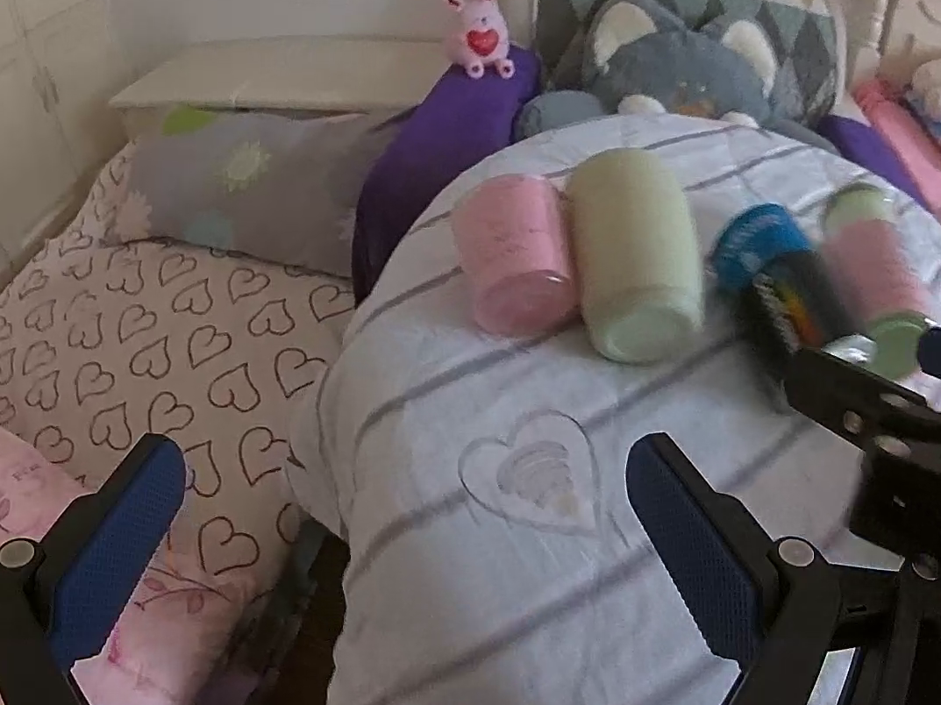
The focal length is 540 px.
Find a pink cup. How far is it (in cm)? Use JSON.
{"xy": [509, 226], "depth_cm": 27.9}
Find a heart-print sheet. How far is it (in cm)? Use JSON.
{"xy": [523, 658], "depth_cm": 17.5}
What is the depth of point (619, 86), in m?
0.884
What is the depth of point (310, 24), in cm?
143.8
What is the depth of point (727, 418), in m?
0.240
